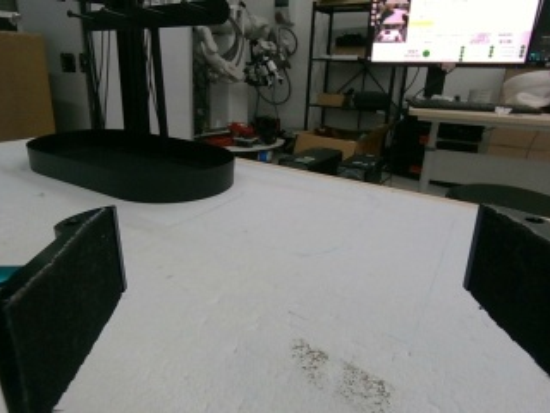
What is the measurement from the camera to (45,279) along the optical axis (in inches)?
2.32

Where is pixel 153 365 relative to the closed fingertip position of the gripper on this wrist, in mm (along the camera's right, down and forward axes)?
(-59, 68, 58)

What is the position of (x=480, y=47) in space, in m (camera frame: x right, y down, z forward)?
(0.790, -0.614, 1.478)

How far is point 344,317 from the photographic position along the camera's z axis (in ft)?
0.70

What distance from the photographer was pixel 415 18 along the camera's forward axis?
1.53 m

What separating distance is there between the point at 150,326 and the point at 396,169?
2609 mm

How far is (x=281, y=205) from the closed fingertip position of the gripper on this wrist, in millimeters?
261

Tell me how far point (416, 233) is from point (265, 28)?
111.84 inches

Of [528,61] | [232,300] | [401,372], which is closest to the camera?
[401,372]

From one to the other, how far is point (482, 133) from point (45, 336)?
2575 mm

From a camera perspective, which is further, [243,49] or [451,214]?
[243,49]

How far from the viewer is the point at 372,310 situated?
0.721ft

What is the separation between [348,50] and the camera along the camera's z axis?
2.93 meters

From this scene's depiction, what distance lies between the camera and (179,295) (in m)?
0.22

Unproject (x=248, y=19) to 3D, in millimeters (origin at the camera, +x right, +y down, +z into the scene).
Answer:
(-196, -1357, 2702)

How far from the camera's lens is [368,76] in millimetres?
3064

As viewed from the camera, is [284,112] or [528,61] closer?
[528,61]

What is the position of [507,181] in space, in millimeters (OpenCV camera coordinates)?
(1002, -107, 1662)

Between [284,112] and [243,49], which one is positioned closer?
[243,49]

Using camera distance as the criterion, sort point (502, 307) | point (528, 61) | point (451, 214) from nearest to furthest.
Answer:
point (502, 307) < point (451, 214) < point (528, 61)

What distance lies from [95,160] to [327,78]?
2.96m

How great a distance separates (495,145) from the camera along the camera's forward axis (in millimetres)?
2233

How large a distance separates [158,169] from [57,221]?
174 mm

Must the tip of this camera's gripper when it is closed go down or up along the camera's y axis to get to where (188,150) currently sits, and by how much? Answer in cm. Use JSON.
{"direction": "up", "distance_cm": 8.3}

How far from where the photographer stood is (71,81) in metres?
1.70

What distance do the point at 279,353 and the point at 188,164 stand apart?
0.36m

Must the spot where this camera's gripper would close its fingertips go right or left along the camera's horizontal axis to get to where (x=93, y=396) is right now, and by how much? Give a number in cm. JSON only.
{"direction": "left", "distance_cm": 7.9}
